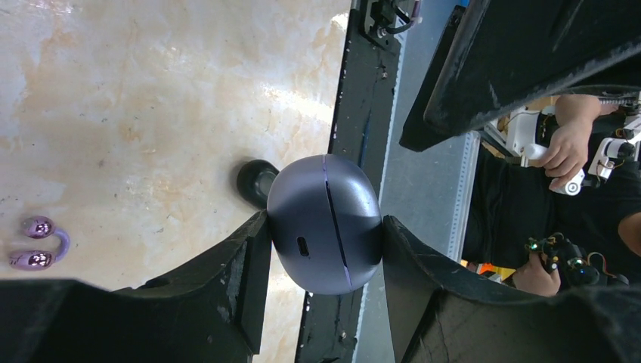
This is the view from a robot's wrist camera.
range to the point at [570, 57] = 3 inches
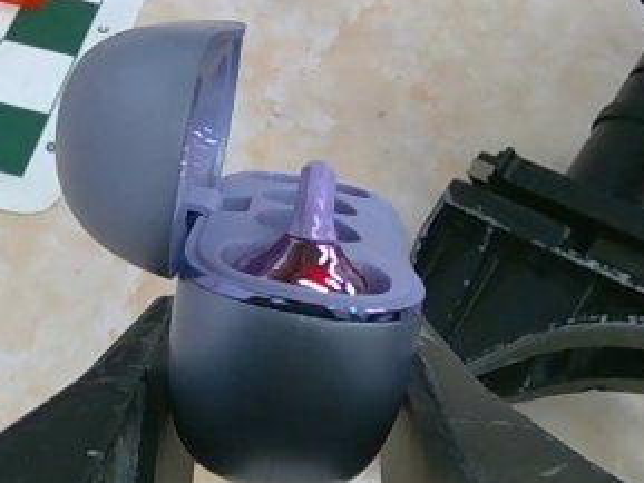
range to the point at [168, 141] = 4 inches
